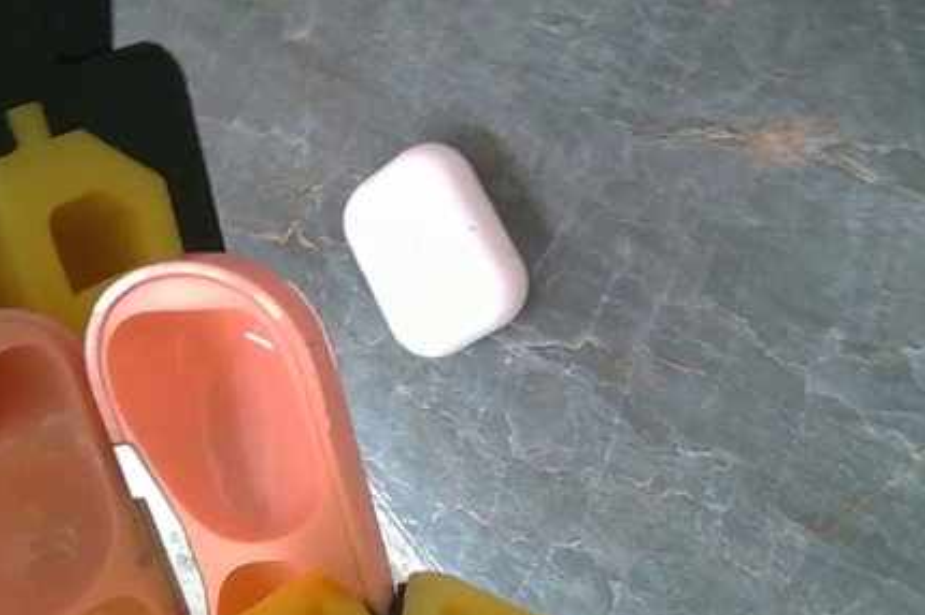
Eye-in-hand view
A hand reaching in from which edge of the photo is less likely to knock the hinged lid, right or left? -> right
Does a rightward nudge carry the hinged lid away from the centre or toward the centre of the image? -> toward the centre
